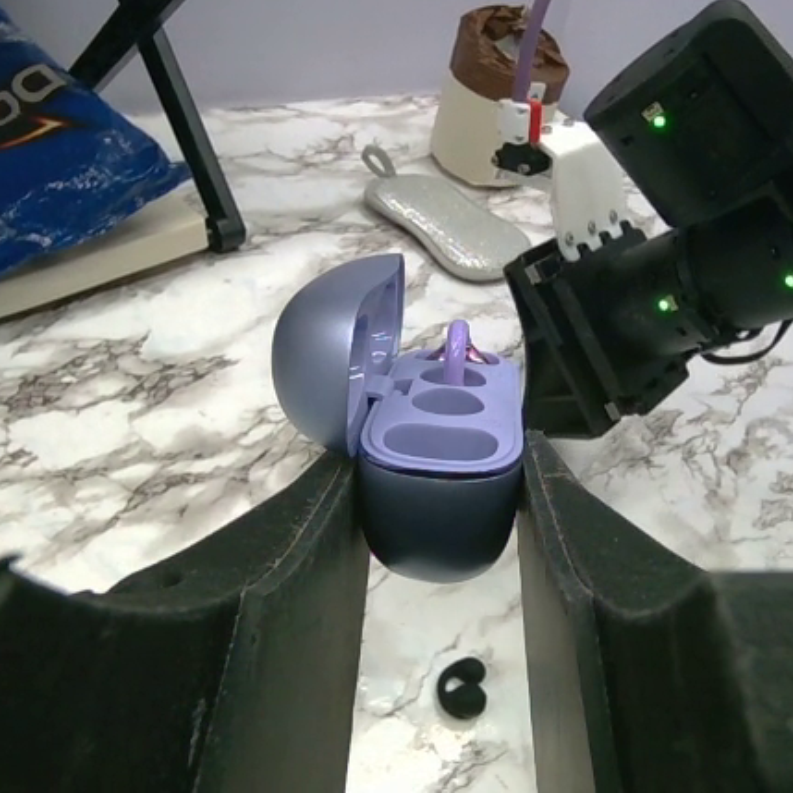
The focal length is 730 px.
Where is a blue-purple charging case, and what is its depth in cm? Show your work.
Location: (437, 446)
Edge pixels: (325, 272), (501, 548)
Apparent span = sqrt((501 - 325)^2 + (548 - 272)^2) = 327 px
Real span ≈ 5.5 cm
Depth = focal length * real span / apparent span = 730 * 5.5 / 327 = 12.3 cm
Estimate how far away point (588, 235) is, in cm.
36.4
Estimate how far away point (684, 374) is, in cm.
38.6
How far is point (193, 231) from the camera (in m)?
0.484
